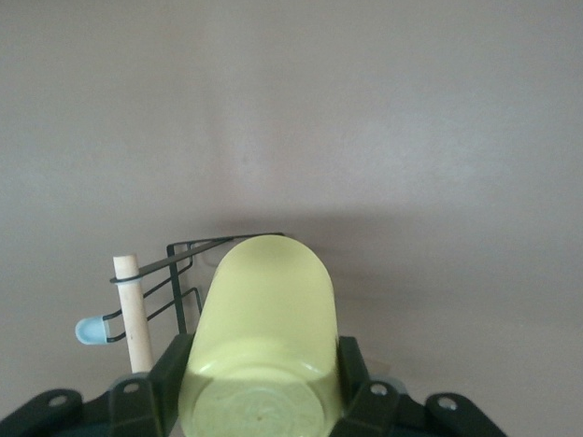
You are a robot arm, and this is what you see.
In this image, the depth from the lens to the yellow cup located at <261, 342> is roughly 5 in.
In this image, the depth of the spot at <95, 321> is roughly 10 in.
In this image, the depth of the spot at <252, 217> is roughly 15 in.
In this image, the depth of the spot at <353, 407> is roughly 4 in.
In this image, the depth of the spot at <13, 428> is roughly 4 in.
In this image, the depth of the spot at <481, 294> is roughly 14 in.
